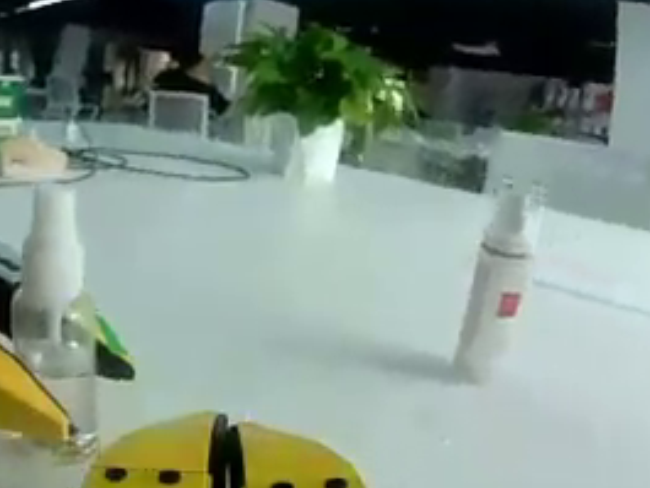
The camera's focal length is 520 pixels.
What's the camera depth reading for the pump bottle at x=52, y=327?
A: 1068 millimetres B: 310 millimetres C: 167 millimetres D: 575 millimetres
C
Camera-to-desk at x=611, y=474 range?
A: 215 millimetres B: 372 millimetres C: 124 millimetres
A
Camera-to-potted plant at x=317, y=94 range?
A: 296 millimetres B: 941 millimetres C: 528 millimetres D: 1679 millimetres
B
Please tell me the depth of the spot at x=565, y=273 as seen from the camera.
A: 321 millimetres B: 96 millimetres C: 175 millimetres D: 588 millimetres
D
Assess if the spot at x=202, y=6 is at a larger distance from the camera than the spot at x=312, y=256.
A: Yes B: No
A
How far away does the spot at x=62, y=423 sit from the point where this was shot?
A: 87 millimetres B: 270 millimetres C: 475 millimetres D: 154 millimetres
D
